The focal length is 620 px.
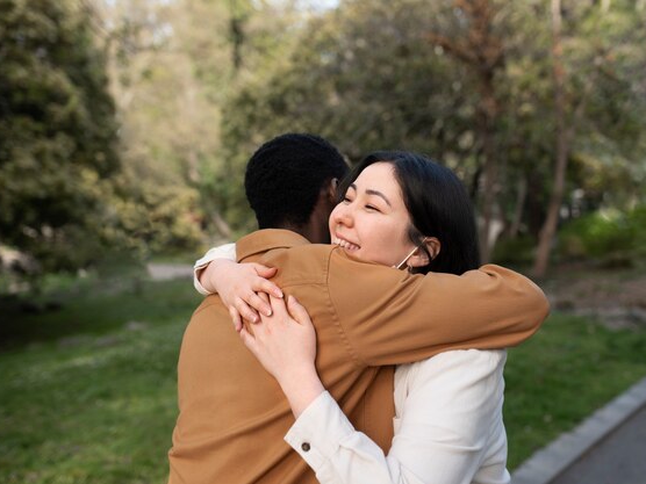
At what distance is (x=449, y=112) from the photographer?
13792mm

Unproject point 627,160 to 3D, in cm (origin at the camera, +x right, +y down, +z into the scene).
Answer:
(842, -225, 1697)

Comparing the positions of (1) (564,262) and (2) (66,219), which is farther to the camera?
(1) (564,262)

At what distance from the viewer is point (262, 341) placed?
129 cm

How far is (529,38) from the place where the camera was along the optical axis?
1205 centimetres

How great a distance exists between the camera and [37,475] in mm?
4834

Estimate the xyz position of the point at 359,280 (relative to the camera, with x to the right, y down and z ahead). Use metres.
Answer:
(0.07, 0.08, 1.22)

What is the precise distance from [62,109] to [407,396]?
12.6 metres

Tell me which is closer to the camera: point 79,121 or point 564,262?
point 79,121

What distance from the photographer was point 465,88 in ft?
43.2

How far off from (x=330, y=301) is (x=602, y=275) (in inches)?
630

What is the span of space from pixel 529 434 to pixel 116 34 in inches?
289

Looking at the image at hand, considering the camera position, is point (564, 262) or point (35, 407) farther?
point (564, 262)

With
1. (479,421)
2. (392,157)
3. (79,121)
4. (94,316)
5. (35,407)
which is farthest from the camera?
(94,316)

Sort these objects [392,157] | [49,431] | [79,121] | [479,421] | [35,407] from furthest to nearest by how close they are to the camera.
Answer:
[79,121] → [35,407] → [49,431] → [392,157] → [479,421]

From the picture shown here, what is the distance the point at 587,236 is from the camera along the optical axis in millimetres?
19531

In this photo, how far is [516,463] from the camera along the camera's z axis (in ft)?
14.5

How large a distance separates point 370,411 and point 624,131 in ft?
52.5

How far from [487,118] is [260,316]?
495 inches

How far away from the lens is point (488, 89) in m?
12.0

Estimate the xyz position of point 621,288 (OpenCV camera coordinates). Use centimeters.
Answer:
(629, 98, 1296)

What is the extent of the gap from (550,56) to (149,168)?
59.1 ft

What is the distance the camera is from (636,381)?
649 cm
